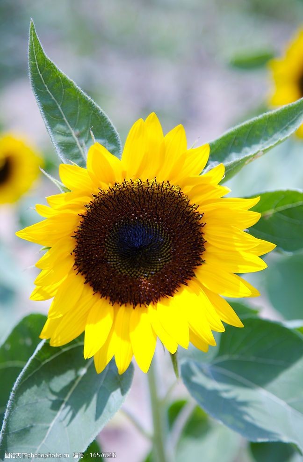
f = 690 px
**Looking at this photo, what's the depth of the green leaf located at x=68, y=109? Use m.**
0.375

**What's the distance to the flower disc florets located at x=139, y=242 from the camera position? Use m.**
0.414

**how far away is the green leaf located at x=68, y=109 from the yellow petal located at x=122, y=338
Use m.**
0.130

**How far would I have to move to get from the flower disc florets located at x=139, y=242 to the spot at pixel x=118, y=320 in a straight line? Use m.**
0.052

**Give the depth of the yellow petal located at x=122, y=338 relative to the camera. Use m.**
0.381

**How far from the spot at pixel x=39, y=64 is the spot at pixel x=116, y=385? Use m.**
0.180

